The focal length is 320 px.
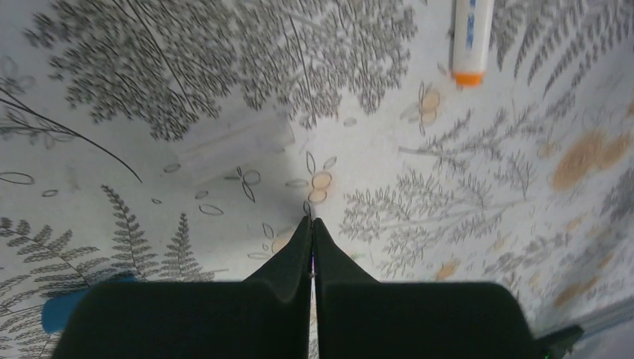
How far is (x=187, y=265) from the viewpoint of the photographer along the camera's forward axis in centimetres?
13.8

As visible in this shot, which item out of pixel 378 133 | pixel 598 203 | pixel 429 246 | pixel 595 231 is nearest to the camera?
pixel 378 133

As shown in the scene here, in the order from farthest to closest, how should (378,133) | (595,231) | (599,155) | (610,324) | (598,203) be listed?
(610,324) > (595,231) > (598,203) > (599,155) > (378,133)

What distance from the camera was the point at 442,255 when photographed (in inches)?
8.42

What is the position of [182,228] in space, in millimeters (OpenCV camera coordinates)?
(-54, 18, 128)

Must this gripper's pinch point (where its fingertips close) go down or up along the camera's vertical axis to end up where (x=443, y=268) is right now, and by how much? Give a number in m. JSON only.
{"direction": "down", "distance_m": 0.041}

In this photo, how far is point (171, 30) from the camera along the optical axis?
0.307ft

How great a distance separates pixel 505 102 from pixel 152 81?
162 mm

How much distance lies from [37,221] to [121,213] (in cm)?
2.4

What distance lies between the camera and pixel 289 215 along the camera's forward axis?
14.5cm

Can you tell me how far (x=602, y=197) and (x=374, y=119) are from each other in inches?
10.09

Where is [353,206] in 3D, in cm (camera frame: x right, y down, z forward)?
(1.7, 1.2, 15.9)

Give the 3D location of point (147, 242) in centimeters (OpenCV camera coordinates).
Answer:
(-6.7, 2.3, 12.5)

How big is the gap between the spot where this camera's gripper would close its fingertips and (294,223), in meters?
0.009

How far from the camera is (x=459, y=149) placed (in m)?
0.169

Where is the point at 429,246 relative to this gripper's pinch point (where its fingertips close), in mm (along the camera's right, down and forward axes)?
(72, 21, 53)

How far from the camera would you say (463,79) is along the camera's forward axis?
0.137 m

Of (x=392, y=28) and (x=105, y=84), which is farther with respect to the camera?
(x=392, y=28)

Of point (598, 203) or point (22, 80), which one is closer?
point (22, 80)

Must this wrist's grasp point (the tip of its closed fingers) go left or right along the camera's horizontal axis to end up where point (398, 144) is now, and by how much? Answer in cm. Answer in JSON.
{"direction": "right", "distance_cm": 4.0}

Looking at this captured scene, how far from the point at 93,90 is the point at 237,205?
0.205 ft

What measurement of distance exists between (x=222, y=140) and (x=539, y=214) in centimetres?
23.8

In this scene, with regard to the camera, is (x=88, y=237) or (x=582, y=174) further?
(x=582, y=174)

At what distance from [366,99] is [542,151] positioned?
139mm

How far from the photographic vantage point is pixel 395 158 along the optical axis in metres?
0.154

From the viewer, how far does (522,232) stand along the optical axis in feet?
0.796

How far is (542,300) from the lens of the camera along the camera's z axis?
337 mm
